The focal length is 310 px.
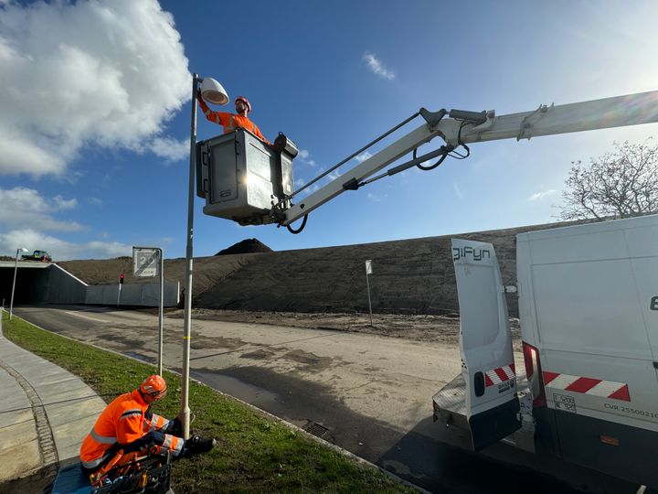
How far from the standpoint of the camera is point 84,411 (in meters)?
5.30

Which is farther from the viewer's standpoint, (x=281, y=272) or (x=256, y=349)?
(x=281, y=272)

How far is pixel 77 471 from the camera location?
333 centimetres

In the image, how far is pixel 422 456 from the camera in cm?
407

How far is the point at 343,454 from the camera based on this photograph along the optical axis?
13.0ft

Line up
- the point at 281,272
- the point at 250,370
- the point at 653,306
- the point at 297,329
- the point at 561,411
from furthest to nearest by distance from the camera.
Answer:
the point at 281,272, the point at 297,329, the point at 250,370, the point at 561,411, the point at 653,306

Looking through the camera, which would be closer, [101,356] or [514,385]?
[514,385]

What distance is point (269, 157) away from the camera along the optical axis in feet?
14.9

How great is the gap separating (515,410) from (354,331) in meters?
10.6

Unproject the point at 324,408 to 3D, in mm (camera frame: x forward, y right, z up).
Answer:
(5820, -77, -3016)

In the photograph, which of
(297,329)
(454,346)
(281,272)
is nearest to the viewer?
(454,346)

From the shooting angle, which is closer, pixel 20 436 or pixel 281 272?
pixel 20 436

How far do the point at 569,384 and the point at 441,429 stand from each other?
231 cm

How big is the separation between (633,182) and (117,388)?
23071 millimetres

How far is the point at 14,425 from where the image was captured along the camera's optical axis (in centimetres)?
486

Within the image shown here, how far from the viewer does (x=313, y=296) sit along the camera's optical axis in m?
24.1

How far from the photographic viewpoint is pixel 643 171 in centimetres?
1584

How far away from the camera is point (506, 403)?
3.49 metres

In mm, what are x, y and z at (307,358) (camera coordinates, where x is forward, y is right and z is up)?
(9531, -658, -3400)

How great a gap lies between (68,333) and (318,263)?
19589mm

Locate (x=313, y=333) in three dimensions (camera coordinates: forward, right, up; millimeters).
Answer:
(13969, -677, -3876)

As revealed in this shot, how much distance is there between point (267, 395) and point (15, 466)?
380 cm

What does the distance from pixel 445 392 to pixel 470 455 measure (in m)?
0.77
